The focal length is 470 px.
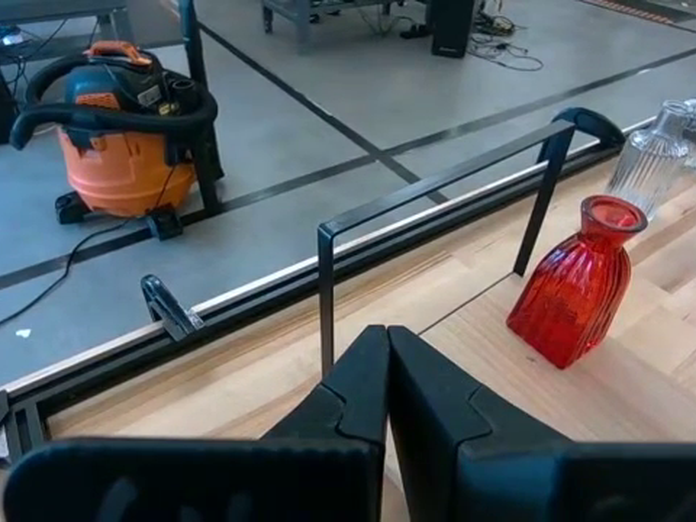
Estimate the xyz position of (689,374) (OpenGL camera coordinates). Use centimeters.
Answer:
(27.9, -9.3, -38.0)

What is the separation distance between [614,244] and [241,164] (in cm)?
212.1

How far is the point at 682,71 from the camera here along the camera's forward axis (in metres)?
3.42

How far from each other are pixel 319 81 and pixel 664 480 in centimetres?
322.3

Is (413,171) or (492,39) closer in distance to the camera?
(413,171)

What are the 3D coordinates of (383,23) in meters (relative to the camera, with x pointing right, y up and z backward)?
(0.299, 2.003, -3.969)

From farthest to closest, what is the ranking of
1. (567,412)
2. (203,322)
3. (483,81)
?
(483,81) → (203,322) → (567,412)

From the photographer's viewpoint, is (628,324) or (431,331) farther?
(628,324)

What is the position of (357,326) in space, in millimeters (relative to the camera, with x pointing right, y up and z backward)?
(8, -57, -406)

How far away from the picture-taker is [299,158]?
2311mm

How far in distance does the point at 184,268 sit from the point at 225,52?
7.551 ft

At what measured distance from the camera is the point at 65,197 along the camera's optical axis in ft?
5.99

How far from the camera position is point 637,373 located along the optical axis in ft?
1.06

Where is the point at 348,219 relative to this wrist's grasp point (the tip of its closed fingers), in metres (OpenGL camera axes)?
(-0.010, 0.039, -0.108)

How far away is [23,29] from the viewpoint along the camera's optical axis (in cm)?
242.0

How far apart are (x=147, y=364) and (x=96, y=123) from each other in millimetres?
1421

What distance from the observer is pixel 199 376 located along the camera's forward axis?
1.192ft

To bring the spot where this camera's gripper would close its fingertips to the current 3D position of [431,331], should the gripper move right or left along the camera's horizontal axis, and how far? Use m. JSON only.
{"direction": "right", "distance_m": 0.051}

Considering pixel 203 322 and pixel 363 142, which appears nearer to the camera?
pixel 203 322

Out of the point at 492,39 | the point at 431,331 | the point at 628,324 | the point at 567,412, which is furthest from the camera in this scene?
the point at 492,39

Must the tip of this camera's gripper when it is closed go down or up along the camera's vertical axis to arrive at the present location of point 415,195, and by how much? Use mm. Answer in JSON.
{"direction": "up", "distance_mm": 54}

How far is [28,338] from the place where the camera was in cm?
144.9

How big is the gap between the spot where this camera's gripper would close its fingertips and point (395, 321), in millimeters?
306

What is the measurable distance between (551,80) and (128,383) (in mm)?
3492

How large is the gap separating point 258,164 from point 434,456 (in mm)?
2279

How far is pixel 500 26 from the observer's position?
377.0cm

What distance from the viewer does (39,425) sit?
0.31 metres
